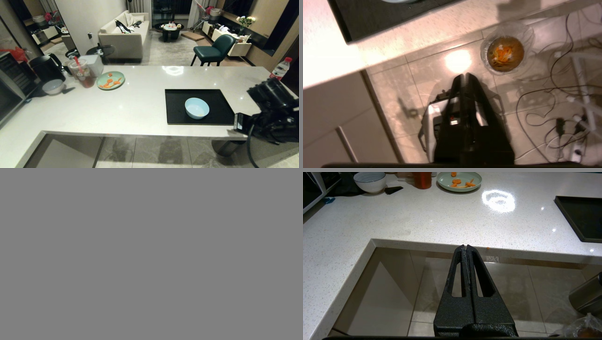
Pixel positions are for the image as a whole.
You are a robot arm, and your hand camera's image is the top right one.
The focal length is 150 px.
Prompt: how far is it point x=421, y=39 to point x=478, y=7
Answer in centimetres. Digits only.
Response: 12.0

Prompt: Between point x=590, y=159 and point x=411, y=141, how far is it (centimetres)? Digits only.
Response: 144.3

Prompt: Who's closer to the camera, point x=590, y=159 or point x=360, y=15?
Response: point x=360, y=15

